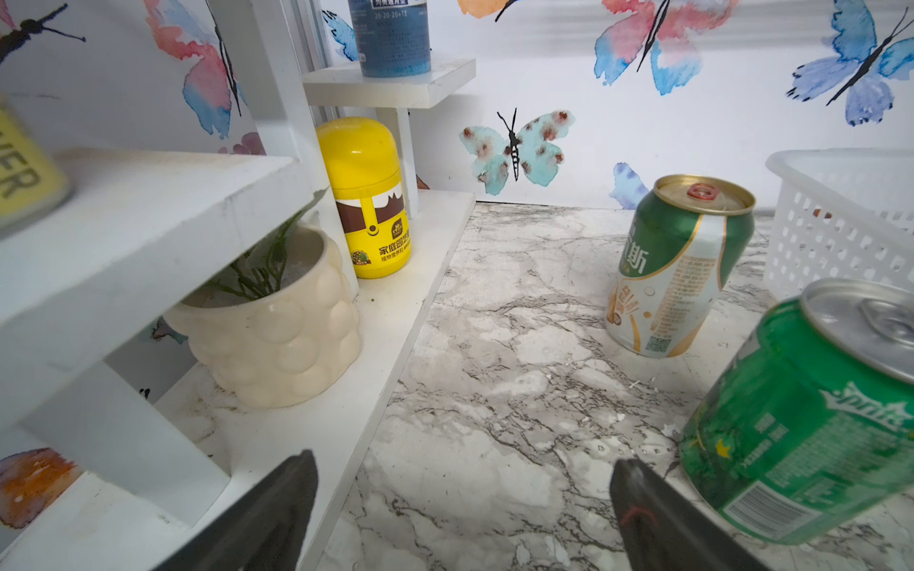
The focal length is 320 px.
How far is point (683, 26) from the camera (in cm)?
34.8
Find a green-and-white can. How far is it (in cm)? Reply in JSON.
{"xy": [678, 267], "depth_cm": 19.5}
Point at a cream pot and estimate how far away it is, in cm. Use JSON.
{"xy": [277, 326], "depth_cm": 17.1}
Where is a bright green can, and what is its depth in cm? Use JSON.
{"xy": [800, 419], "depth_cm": 12.0}
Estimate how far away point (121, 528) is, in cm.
16.0
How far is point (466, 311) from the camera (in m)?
0.291
